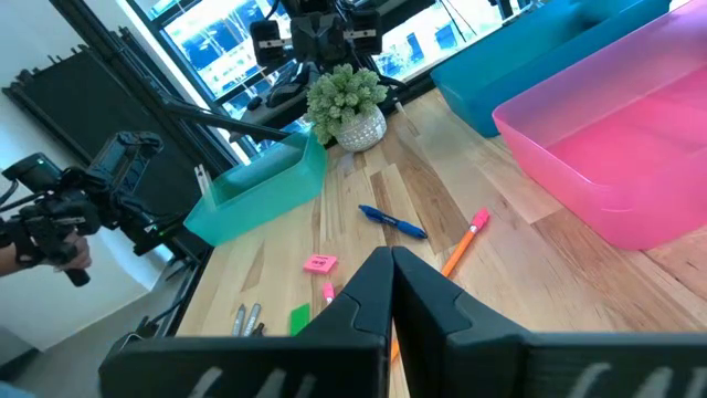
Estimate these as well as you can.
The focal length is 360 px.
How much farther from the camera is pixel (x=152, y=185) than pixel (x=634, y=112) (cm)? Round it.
approx. 226 cm
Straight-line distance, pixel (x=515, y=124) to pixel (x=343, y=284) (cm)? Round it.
approx. 25 cm
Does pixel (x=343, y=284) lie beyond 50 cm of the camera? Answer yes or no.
no
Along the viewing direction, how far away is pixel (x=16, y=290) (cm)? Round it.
approx. 256 cm
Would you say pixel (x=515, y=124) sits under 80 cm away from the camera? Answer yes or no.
yes
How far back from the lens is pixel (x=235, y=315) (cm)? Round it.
approx. 44 cm
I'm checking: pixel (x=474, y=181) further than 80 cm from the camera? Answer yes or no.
no
